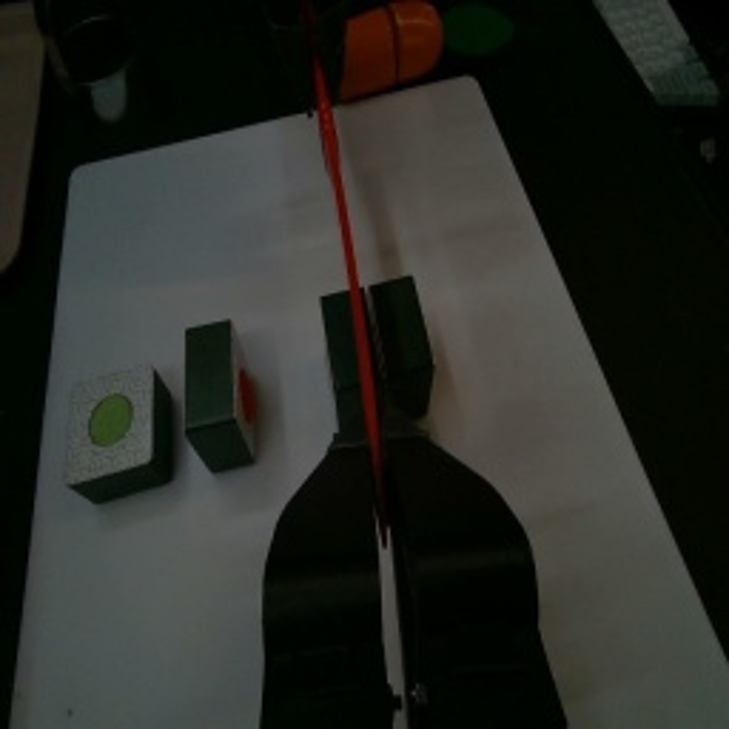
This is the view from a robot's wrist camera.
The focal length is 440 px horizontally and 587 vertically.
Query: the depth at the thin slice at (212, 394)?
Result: 18.0 cm
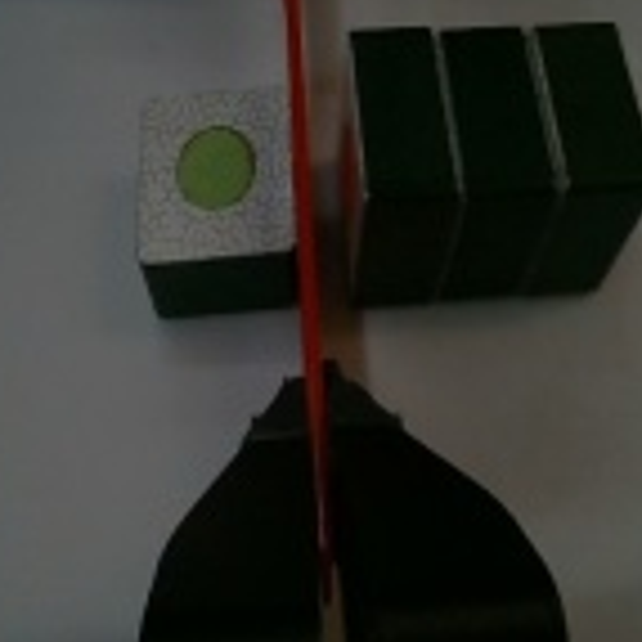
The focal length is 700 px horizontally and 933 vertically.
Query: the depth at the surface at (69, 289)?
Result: 17.5 cm
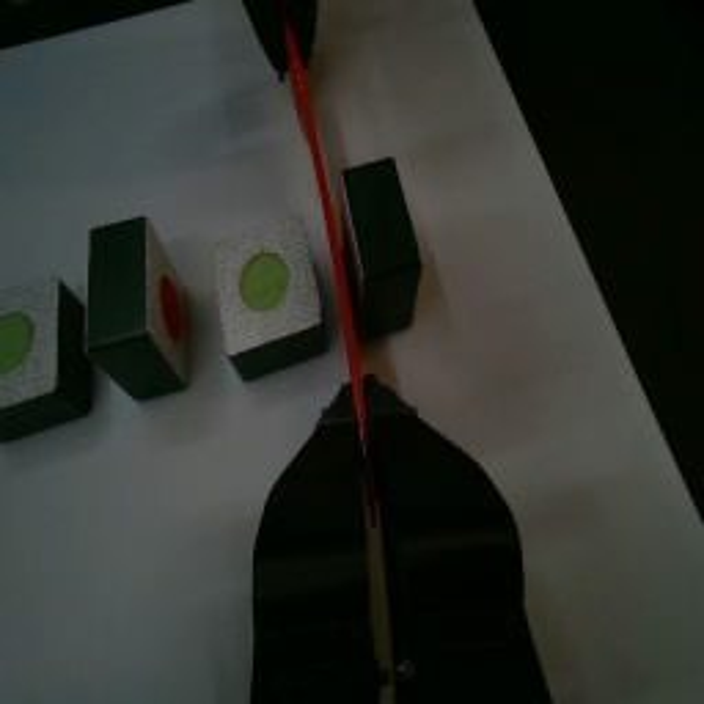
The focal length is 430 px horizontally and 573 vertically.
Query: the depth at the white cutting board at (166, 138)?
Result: 17.5 cm
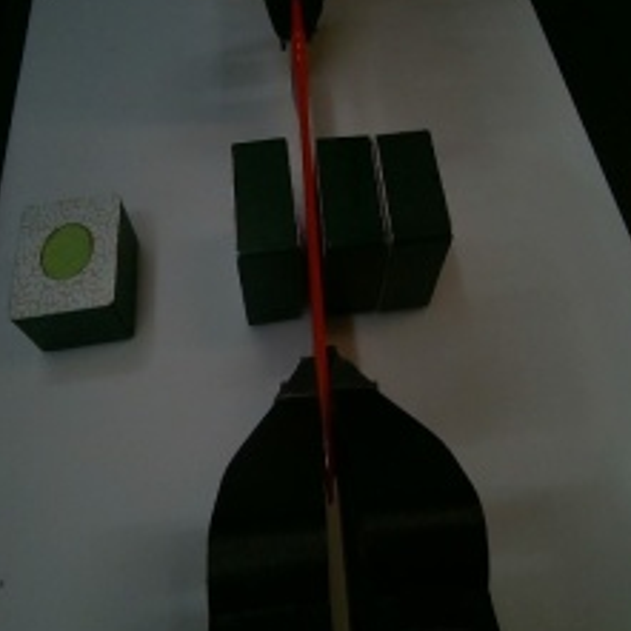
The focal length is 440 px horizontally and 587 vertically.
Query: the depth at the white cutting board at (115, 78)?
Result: 18.9 cm
